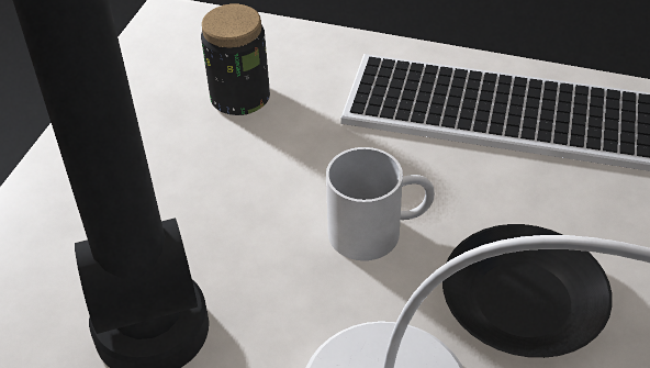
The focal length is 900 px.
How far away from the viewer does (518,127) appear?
108.5 centimetres

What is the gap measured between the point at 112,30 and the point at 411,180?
1.254 feet

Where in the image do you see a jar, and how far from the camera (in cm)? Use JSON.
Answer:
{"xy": [235, 59], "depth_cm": 106.7}

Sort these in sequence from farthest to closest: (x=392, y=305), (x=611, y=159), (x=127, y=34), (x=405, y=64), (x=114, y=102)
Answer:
(x=127, y=34) → (x=405, y=64) → (x=611, y=159) → (x=392, y=305) → (x=114, y=102)

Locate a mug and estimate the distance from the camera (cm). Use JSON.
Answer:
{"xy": [371, 218], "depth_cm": 92.2}

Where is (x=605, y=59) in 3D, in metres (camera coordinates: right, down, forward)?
(0.753, -0.333, 2.428)

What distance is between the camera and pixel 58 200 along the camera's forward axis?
1.044m

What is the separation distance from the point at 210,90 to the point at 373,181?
0.268 meters

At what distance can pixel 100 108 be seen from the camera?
68.9 cm

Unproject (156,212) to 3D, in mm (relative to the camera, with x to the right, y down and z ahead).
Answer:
(-150, 25, 794)

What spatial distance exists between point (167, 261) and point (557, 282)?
407 millimetres

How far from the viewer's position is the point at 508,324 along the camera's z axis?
90.5 cm

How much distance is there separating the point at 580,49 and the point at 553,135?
147.6 centimetres

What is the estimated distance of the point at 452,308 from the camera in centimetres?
89.7

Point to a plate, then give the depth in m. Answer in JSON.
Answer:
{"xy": [529, 296], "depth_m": 0.929}

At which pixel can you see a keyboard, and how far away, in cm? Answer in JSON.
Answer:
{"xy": [533, 115], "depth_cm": 110.0}

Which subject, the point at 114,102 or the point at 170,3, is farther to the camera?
the point at 170,3

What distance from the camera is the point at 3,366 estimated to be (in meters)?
0.888

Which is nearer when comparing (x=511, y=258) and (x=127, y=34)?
(x=511, y=258)

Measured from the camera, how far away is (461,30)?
253.5 centimetres

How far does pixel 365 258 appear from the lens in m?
0.968
